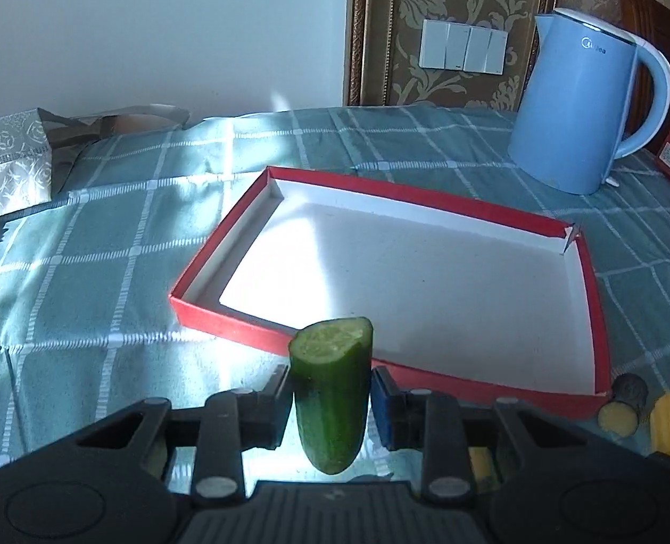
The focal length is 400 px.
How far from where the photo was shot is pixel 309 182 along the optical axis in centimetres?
38.4

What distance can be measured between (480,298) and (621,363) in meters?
0.145

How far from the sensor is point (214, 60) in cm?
57.2

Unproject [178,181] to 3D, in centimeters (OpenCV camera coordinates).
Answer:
(-17.5, -10.1, 41.1)

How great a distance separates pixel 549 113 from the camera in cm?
41.8

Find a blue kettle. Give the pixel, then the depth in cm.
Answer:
(580, 110), 39.2 cm

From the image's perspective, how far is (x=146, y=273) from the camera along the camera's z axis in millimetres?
317

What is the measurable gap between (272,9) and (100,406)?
0.593 meters

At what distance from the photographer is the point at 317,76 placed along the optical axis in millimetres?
616

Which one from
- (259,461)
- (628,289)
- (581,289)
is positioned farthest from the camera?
(628,289)

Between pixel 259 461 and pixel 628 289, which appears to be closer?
pixel 259 461

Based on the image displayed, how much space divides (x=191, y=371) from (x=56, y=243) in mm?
232

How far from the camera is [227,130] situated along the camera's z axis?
0.506 meters

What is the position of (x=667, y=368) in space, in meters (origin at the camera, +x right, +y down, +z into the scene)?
(0.306, 0.087, 0.262)

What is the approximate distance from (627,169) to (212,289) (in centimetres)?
66.7

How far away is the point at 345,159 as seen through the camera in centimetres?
46.3

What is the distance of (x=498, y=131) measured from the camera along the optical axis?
1.816 ft

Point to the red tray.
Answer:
(453, 384)

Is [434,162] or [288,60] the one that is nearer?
[434,162]
